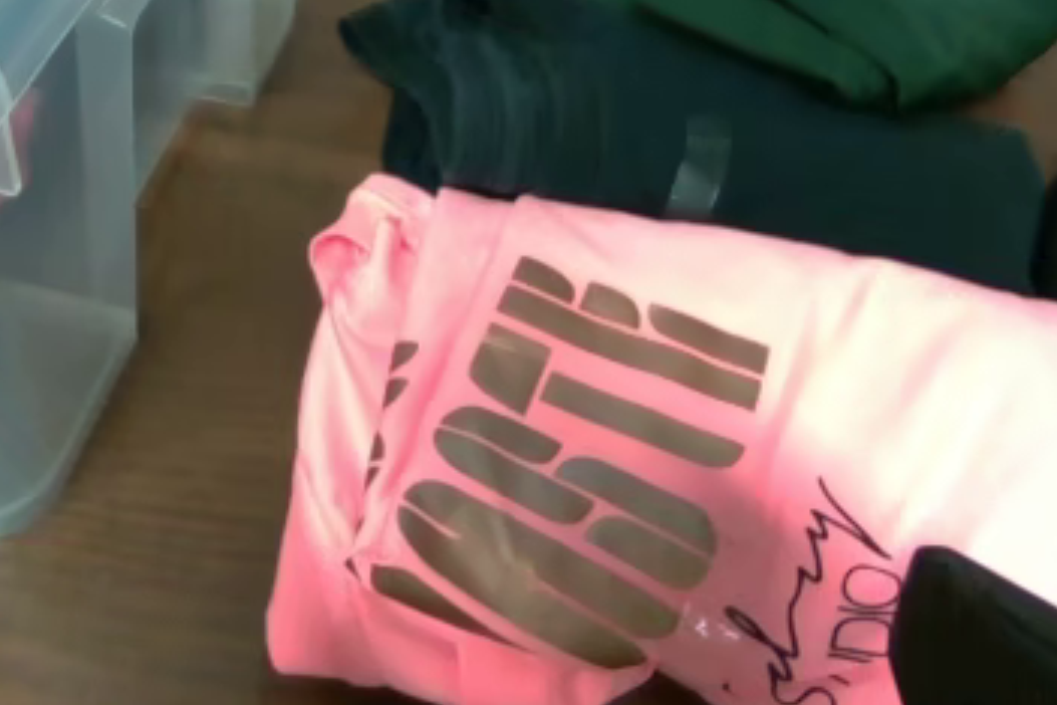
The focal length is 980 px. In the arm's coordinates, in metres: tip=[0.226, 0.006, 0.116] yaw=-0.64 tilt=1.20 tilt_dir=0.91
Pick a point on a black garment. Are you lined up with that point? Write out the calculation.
Black garment: at (561, 100)
Going straight down, the gripper lands: below the picture
Error right in the picture ≈ 0.049 m
Error up in the picture ≈ 0.199 m
Picture right, in the arm's axes = (cos(yaw), sin(yaw)) = (cos(-0.64), sin(-0.64)) = (0.802, -0.597)
Picture up, in the arm's axes = (-sin(yaw), cos(yaw)) = (0.597, 0.802)
Move = error right × picture right + error up × picture up = 0.049 × (0.802, -0.597) + 0.199 × (0.597, 0.802) = (0.158, 0.130) m
Target = tip + move = (0.226, 0.006) + (0.158, 0.130) = (0.384, 0.136) m
Length of the move = √(0.158² + 0.130²) = 0.205 m
Lined up (within 0.02 m)? 0.205 ≥ 0.02, so no
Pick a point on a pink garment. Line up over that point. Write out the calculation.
Pink garment: at (654, 423)
Going straight down, the gripper lands: below the picture
Error right in the picture ≈ 0.056 m
Error up in the picture ≈ 0.080 m
Picture right, in the arm's axes = (cos(yaw), sin(yaw)) = (cos(-0.64), sin(-0.64)) = (0.802, -0.597)
Picture up, in the arm's axes = (-sin(yaw), cos(yaw)) = (0.597, 0.802)
Move = error right × picture right + error up × picture up = 0.056 × (0.802, -0.597) + 0.080 × (0.597, 0.802) = (0.093, 0.031) m
Target = tip + move = (0.226, 0.006) + (0.093, 0.031) = (0.319, 0.037) m
Length of the move = √(0.093² + 0.031²) = 0.098 m
Lined up to begin with (within 0.02 m)? 0.098 ≥ 0.02, so no
